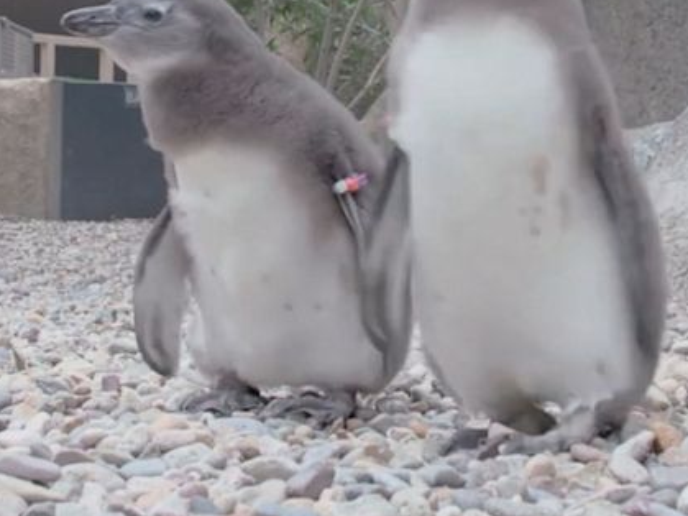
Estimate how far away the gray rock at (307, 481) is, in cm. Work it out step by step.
Opposite edges: (285, 493), (335, 475)
Actual size ~ 6.2 cm
Size in pixels = sqrt((335 - 285)**2 + (493 - 475)**2) = 53 px
Focal length ~ 1640 px
Depth = focal length * actual size / size in pixels = 1640 * 6.2 / 53 = 191.8 cm
